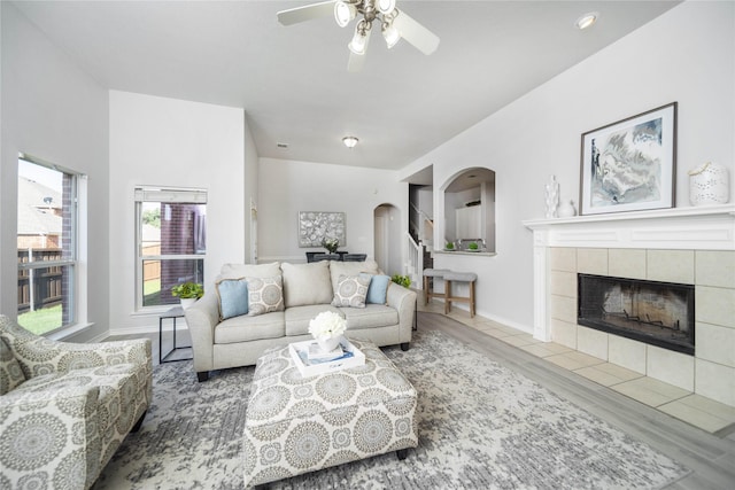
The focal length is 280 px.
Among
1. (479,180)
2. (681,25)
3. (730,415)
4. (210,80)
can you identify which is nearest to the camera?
(730,415)

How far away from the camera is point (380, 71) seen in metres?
3.02

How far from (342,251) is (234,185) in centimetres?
326

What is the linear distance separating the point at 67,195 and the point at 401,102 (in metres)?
3.93

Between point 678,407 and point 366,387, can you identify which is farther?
point 678,407

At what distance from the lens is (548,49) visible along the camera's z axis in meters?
2.66

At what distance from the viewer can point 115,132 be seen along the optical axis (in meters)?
3.44

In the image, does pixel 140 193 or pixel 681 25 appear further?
pixel 140 193

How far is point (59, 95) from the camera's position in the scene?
264 centimetres

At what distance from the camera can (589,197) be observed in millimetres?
2820

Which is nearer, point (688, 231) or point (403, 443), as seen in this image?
point (403, 443)

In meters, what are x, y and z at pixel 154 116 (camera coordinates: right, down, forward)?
(-2.73, -1.65, 3.57)

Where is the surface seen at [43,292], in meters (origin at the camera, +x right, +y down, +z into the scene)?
(-2.98, 0.43, 2.56)

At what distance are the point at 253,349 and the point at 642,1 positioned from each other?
422 centimetres

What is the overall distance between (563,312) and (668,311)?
859mm

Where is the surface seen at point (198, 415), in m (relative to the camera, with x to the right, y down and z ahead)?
(-1.15, 1.16, 1.89)

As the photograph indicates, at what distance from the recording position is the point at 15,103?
7.12ft

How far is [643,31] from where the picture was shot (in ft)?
7.80

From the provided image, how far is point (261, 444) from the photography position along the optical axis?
1.25 metres

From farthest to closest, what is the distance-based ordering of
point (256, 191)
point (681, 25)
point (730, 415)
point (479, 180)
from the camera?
point (479, 180)
point (256, 191)
point (681, 25)
point (730, 415)

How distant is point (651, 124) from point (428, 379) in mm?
2859

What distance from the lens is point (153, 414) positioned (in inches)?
74.7

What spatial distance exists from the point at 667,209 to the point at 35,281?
533 centimetres
